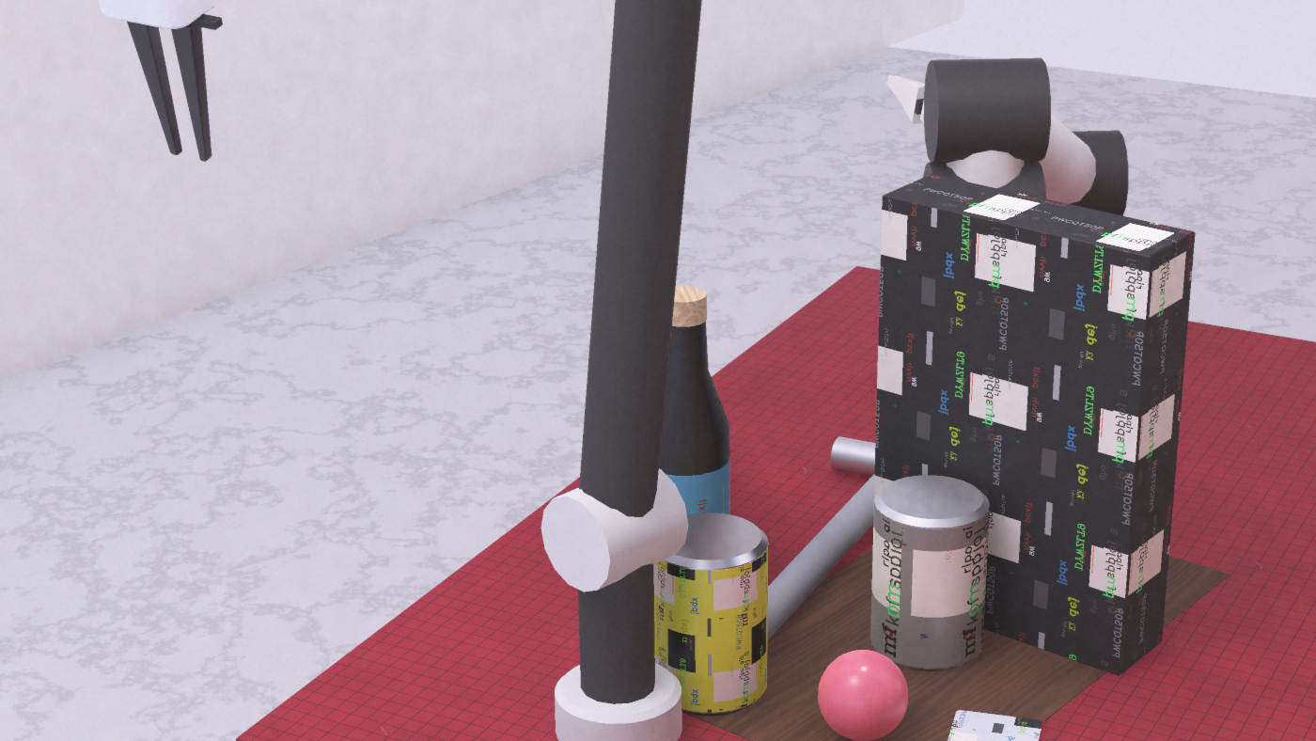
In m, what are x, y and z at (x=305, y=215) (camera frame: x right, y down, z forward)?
(-0.723, -0.317, 4.788)

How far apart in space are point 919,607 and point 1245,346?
26.01 inches

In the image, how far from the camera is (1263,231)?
16.267 ft

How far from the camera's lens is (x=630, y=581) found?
1.390 metres

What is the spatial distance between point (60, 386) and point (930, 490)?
3.006 metres

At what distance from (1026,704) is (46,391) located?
3.056 m

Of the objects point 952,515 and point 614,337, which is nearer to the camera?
point 614,337

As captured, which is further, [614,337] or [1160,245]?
[1160,245]

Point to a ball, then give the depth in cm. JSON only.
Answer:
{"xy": [863, 695], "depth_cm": 141.2}

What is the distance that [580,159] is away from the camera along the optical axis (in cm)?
545.9

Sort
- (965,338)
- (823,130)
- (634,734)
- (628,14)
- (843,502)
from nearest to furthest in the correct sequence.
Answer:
1. (628,14)
2. (634,734)
3. (965,338)
4. (843,502)
5. (823,130)

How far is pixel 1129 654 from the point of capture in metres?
1.516

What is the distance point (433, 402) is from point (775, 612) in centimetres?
264.7

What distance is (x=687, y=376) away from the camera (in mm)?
1521

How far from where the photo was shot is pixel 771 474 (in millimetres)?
1804

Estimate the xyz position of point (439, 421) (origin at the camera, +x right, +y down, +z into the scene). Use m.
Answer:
(-0.381, 0.089, 4.079)

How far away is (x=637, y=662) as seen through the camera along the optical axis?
1.414 meters

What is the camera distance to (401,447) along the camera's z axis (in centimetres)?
398.1
